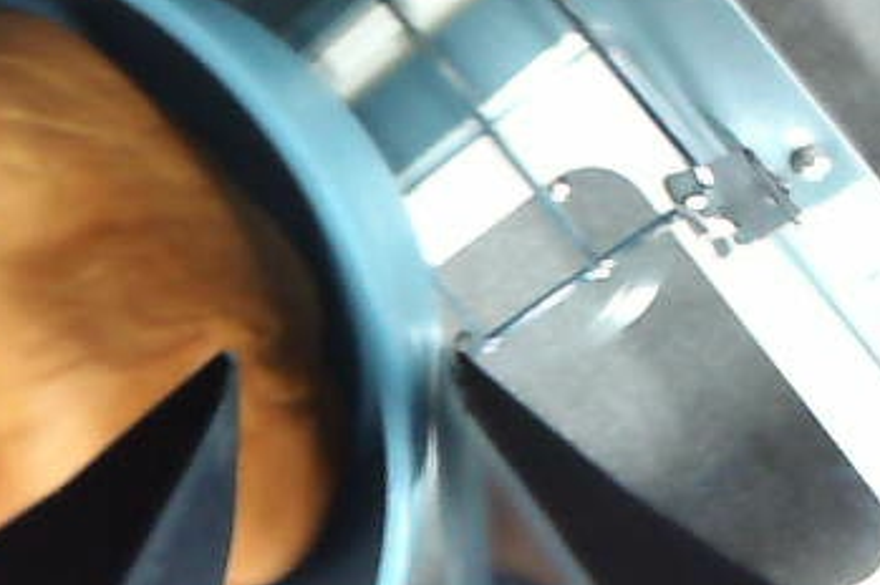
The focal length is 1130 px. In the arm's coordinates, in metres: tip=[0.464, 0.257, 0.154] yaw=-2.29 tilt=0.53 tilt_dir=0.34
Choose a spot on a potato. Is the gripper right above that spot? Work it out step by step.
Potato: pixel (41, 288)
Where the gripper would land: (417, 338)
Error right in the image ≈ -0.033 m
Error up in the image ≈ 0.010 m
Image right, in the arm's axes = (cos(yaw), sin(yaw)) = (cos(-2.29), sin(-2.29)) = (-0.659, -0.752)
Image up, in the arm's axes = (-sin(yaw), cos(yaw)) = (0.752, -0.659)
Move = error right × image right + error up × image up = -0.033 × (-0.659, -0.752) + 0.010 × (0.752, -0.659) = (0.029, 0.018) m
Goal = tip + move = (0.464, 0.257) + (0.029, 0.018) = (0.493, 0.275) m
Length of the move = √(0.029² + 0.018²) = 0.034 m
Lined up (within 0.02 m)? 0.034 ≥ 0.02, so no
